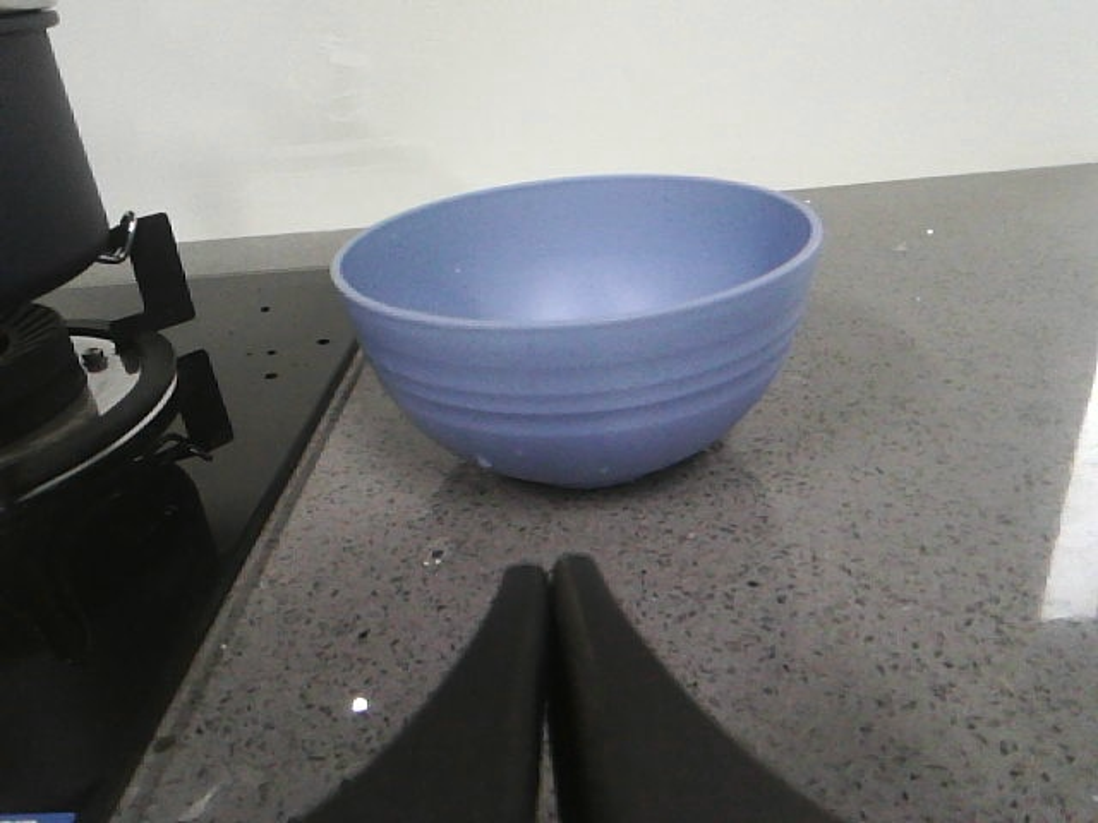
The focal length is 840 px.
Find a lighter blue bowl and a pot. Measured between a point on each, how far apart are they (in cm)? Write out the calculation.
Lighter blue bowl: pixel (573, 326), depth ≈ 19.5 cm
Pot: pixel (35, 155), depth ≈ 27.2 cm
Gap in the image plane ≈ 18.2 cm
Depth gap = 27.2 - 19.5 = 7.7 cm
Distance = √(gap in the image plane² + depth gap²) = √(18.2² + 7.7²) = 19.8 cm
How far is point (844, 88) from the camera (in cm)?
55.4
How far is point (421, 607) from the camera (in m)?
0.223
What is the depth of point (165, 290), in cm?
37.2
